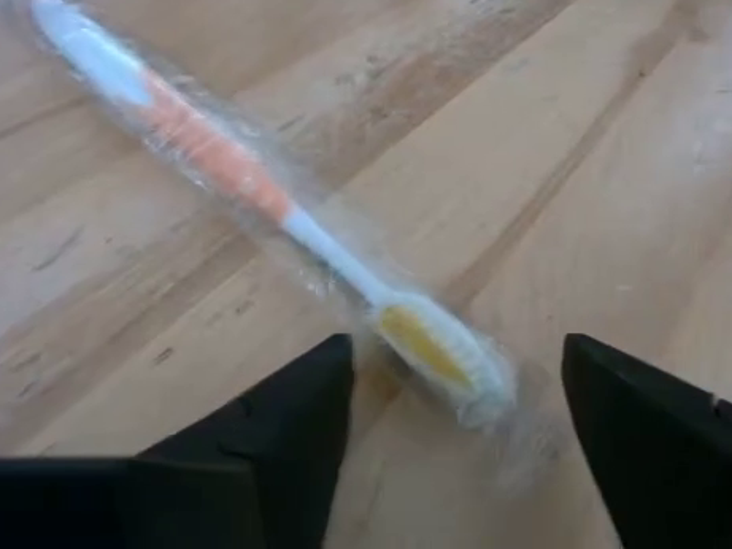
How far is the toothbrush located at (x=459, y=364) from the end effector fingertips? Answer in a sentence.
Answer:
The gap from the gripper tips to the toothbrush located at (x=459, y=364) is around 0.012 m.
